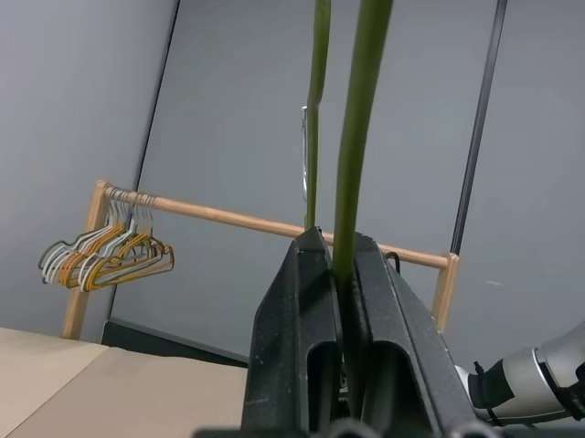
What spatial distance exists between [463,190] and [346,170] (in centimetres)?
155.7

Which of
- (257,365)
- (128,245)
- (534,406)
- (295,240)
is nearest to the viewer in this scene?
(257,365)

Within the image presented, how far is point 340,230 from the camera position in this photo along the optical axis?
0.07m

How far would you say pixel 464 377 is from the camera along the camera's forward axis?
0.44 m

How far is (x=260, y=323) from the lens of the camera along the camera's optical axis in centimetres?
6.6

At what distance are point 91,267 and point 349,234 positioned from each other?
66.9cm

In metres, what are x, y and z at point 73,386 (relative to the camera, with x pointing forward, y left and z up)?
(0.546, 0.338, -0.257)

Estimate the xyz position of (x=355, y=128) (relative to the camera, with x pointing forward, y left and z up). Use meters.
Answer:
(0.061, -0.011, 0.016)

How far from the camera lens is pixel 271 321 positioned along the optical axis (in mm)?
65

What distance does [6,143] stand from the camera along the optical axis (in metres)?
0.83

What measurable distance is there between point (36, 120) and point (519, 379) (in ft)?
3.65

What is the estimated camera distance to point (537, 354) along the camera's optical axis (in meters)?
0.38

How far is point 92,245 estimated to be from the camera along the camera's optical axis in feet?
2.23

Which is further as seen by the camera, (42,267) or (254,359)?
(42,267)

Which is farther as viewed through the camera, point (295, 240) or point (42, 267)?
point (42, 267)

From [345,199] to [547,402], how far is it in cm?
41.6

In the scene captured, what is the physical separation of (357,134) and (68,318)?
2.739 feet

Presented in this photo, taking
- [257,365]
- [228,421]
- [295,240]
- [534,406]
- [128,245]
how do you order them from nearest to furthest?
[257,365] → [295,240] → [534,406] → [228,421] → [128,245]

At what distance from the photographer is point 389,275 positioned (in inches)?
2.83

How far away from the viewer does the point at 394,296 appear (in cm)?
6.7

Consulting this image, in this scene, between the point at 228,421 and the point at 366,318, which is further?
the point at 228,421

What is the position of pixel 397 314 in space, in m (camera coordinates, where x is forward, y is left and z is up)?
(0.064, -0.019, -0.017)
